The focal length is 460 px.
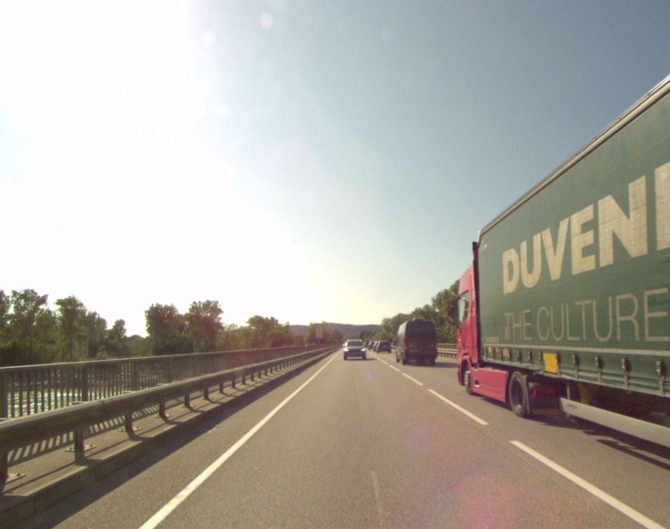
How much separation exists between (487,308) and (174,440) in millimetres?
7036

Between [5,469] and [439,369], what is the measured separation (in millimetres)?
22097

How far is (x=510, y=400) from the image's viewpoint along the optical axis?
877 cm

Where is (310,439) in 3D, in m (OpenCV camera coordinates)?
(-0.41, 2.97, 7.44)

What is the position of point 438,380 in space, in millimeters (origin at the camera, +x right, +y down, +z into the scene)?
(4176, 4595, 17620)

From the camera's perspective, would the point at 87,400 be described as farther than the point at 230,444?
Yes

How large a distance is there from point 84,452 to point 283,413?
4836 mm

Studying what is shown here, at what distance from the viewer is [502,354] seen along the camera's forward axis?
30.0 ft

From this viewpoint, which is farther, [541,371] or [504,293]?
[504,293]

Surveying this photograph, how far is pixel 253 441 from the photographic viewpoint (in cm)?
749

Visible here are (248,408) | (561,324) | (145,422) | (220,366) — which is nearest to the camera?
(561,324)

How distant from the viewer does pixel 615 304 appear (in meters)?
5.22

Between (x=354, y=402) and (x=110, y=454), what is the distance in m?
6.86

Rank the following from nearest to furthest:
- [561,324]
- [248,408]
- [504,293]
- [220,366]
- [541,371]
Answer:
1. [561,324]
2. [541,371]
3. [504,293]
4. [248,408]
5. [220,366]

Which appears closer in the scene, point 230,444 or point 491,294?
point 230,444

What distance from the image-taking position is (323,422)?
9.00 meters

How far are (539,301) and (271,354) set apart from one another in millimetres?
20558

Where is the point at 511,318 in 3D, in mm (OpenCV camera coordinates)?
(3396, 1044, 8634)

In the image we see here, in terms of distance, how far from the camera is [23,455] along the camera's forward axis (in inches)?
170

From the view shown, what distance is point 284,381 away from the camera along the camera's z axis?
19128 millimetres

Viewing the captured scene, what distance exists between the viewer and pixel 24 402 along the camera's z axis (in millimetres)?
6410

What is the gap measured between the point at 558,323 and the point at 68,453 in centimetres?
719

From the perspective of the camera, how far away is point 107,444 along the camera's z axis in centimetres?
664
